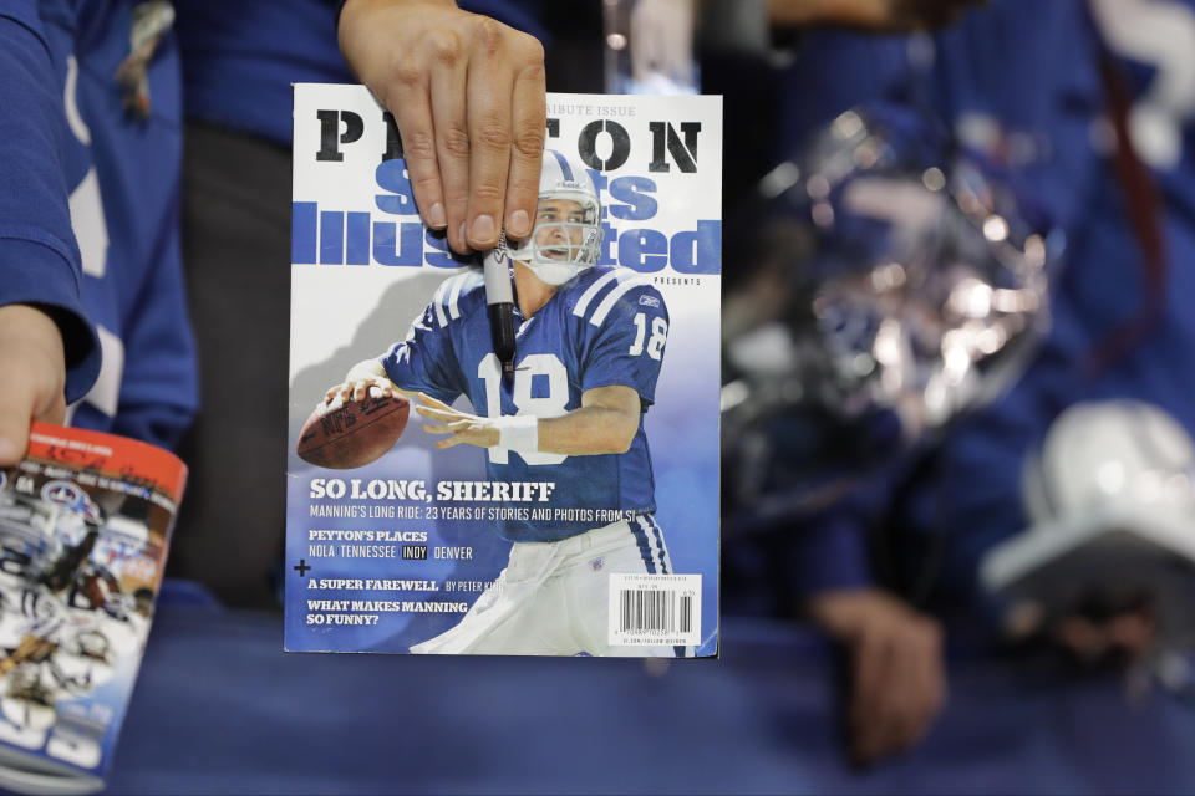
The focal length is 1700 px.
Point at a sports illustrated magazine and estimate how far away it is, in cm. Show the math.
Location: (504, 393)
Endpoints: (479, 652), (549, 95)
Apparent size = sqrt((549 - 479)^2 + (652 - 95)^2) = 561 px
Physical size ≈ 26.8 cm
Depth = focal length * physical size / apparent size = 1700 * 26.8 / 561 = 81.2 cm
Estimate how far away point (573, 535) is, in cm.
81.3
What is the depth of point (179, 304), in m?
0.933
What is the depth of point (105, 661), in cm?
81.8
